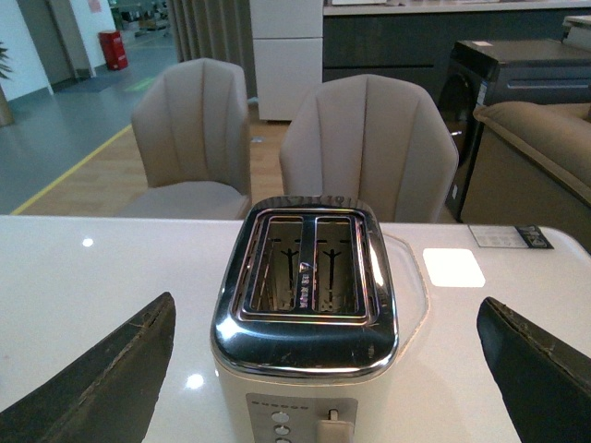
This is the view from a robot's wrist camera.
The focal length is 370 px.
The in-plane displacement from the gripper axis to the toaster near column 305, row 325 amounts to 1mm left and 141mm down.
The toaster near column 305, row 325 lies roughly 195mm from the fingertips.
